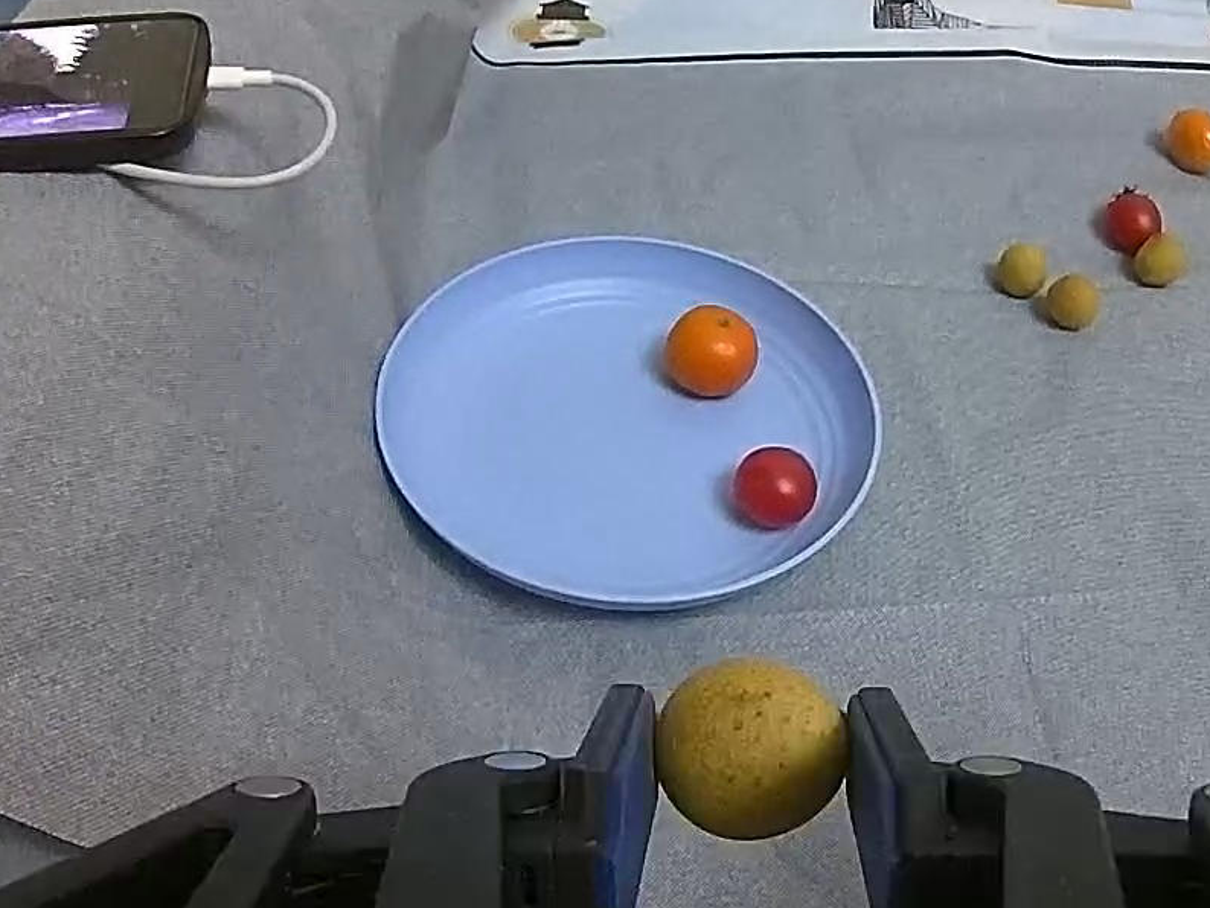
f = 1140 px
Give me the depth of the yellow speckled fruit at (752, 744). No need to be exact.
The distance between the lens and the yellow speckled fruit at (752, 744) is 132 millimeters.
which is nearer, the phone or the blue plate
In the comparison between the phone and the blue plate, the closer to the camera is the phone.
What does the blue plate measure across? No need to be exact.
Side to side, the width of the blue plate is about 195 millimeters.
